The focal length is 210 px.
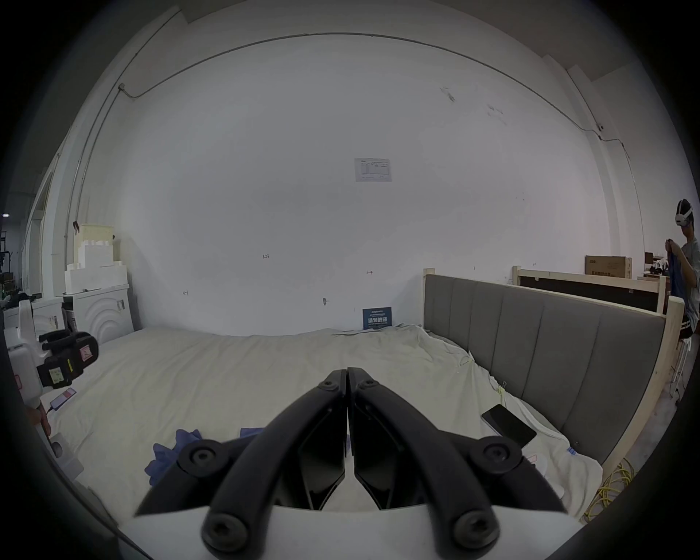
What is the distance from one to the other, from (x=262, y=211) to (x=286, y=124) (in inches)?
24.87

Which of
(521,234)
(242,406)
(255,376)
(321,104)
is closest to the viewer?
(242,406)

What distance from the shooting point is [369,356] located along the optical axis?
0.80m

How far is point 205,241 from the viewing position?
3.658ft

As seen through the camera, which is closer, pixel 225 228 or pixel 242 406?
pixel 242 406

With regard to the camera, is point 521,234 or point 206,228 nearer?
point 206,228

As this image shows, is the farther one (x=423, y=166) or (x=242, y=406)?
(x=423, y=166)

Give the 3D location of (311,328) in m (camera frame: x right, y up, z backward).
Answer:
(-0.233, -0.288, -1.212)

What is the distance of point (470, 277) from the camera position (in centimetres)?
127.2

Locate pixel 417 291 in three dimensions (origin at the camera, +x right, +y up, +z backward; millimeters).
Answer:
(418, -70, -1247)

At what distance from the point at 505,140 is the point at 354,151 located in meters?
1.40

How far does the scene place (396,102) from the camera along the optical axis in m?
1.11

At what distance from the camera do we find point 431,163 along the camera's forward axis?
1.18 metres

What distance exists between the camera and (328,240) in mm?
1181

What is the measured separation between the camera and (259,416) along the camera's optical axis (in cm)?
44.4

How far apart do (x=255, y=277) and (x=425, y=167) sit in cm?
129.5

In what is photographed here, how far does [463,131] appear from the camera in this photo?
1.17 metres

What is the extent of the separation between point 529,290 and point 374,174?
1.07 meters

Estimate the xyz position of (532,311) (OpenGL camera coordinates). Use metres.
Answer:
(0.452, -0.076, -0.381)

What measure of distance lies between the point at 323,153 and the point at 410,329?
116.9 cm

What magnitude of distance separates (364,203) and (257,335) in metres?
1.01

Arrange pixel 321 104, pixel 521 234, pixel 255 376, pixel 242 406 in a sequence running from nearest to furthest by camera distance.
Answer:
pixel 242 406 < pixel 255 376 < pixel 321 104 < pixel 521 234

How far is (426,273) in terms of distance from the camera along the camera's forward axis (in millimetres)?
1136
